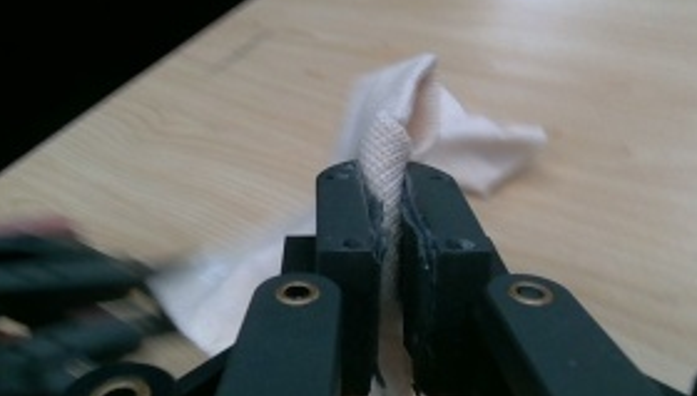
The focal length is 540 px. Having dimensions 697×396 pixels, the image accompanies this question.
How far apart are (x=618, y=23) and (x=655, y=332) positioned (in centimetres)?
27.3

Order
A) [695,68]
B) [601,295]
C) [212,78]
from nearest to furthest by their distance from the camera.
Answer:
[601,295]
[695,68]
[212,78]

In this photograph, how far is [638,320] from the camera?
25.0 cm

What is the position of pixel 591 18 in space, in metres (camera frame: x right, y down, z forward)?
(0.195, -0.144, 0.432)

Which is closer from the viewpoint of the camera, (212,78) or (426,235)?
(426,235)

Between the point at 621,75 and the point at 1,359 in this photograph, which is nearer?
the point at 1,359

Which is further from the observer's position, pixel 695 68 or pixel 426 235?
pixel 695 68

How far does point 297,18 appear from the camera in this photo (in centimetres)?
54.0

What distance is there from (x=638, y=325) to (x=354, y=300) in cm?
22.0

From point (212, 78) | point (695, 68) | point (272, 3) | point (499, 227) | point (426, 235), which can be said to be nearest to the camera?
point (426, 235)

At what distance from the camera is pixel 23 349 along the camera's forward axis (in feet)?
0.540

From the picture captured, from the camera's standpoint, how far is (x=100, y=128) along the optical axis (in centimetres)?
46.6

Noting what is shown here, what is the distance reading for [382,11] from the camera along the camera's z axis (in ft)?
1.687

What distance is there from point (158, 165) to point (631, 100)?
1.106 ft

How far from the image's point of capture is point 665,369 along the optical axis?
0.233 meters

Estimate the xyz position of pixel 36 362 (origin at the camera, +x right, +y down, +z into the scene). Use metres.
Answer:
(-0.093, 0.049, 0.160)

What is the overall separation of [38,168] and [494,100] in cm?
36.8

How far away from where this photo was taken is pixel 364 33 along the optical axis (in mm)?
490

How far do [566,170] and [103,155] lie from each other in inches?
13.72

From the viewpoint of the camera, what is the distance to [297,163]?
37.9 cm

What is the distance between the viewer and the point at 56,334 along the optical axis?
0.177 metres

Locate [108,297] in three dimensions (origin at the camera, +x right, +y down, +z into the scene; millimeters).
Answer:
(-88, 37, 198)

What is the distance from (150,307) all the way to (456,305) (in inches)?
6.30
